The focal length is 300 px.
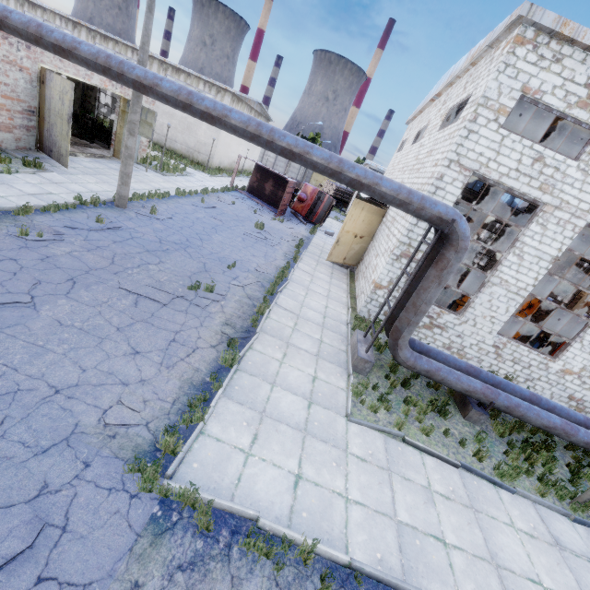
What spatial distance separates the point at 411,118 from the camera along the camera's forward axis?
2377 centimetres

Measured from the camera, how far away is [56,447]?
14.4 ft

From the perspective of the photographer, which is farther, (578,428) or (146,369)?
(578,428)

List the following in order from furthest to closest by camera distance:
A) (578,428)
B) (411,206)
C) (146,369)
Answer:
(578,428)
(411,206)
(146,369)

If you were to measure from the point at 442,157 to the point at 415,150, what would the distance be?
23.0 feet

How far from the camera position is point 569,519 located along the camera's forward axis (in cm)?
729

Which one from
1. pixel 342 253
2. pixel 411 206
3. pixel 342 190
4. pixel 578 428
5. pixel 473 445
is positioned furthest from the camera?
pixel 342 190

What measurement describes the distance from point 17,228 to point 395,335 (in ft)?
38.6

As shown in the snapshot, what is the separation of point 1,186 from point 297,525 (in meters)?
14.5

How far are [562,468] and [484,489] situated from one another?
4302 millimetres

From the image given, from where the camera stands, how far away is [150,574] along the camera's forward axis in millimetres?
3619

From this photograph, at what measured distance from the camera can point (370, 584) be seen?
4430 mm

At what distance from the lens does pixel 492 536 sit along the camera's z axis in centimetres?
599

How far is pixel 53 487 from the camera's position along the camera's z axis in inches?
157

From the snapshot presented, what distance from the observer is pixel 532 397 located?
9828 millimetres

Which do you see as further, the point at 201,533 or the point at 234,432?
the point at 234,432

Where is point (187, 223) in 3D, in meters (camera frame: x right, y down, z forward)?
(-5.48, -3.64, 15.05)

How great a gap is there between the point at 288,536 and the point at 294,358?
4550mm

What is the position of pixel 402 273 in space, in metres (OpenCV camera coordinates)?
(3.34, -0.67, 9.18)

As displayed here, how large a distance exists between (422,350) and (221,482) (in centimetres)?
747

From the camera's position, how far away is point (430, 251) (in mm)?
7859

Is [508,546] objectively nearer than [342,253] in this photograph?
Yes

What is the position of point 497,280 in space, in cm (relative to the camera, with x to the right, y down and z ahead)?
(815, -58, 1188)
